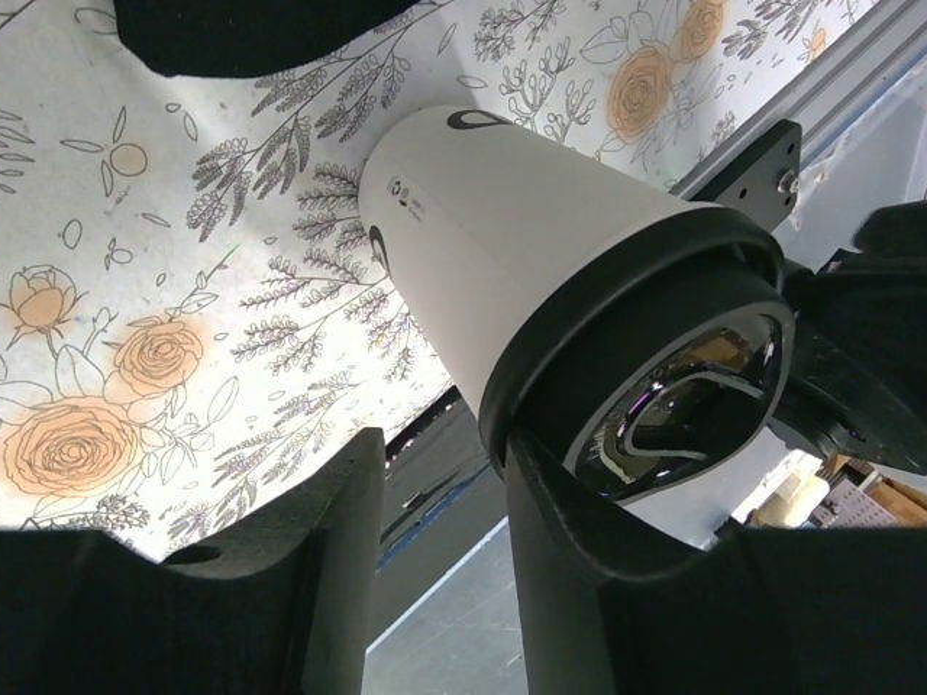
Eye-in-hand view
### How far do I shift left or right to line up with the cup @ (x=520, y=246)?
Right 17 mm

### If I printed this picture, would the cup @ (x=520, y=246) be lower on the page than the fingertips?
No

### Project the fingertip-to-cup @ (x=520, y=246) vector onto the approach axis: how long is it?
Around 27 mm

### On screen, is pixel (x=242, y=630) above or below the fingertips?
Below

